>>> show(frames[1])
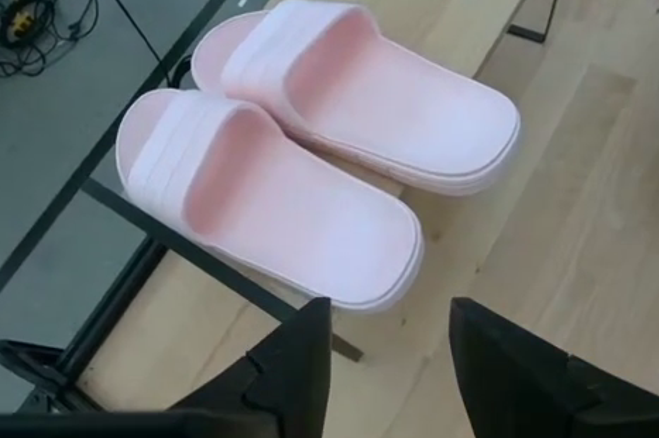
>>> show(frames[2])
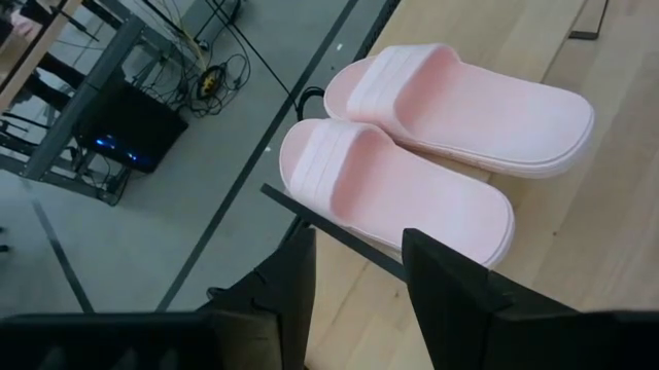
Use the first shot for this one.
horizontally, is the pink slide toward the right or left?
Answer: left
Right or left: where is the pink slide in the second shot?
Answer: right
